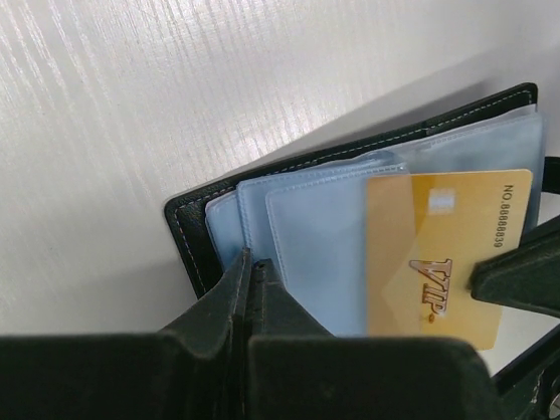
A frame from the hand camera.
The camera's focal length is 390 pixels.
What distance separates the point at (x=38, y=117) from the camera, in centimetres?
11.0 centimetres.
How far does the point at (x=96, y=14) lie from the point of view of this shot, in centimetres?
11.0 centimetres.
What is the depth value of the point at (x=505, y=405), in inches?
12.1 inches.
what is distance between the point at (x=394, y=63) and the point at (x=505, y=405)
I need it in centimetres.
29.2 centimetres.
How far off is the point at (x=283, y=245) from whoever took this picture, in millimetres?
141 millimetres.
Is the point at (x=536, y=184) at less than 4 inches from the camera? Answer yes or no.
No.
